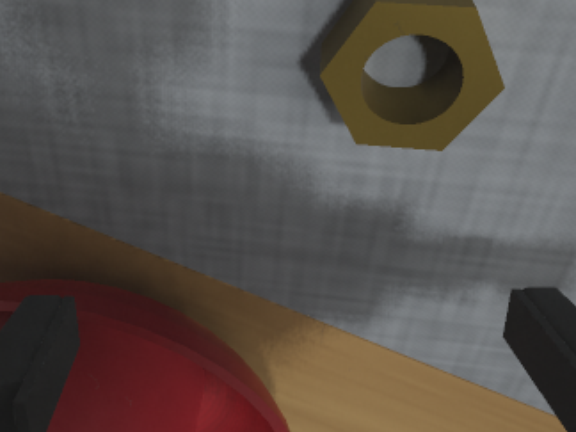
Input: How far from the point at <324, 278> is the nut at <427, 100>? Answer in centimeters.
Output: 5.6 cm
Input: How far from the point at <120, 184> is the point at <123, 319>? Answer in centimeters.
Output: 3.1 cm
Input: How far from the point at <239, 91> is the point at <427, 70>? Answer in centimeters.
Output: 3.6 cm
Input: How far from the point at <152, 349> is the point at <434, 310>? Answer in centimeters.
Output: 7.0 cm
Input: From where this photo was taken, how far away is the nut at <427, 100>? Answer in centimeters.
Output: 10.2 cm
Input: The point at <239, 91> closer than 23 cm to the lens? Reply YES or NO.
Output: YES
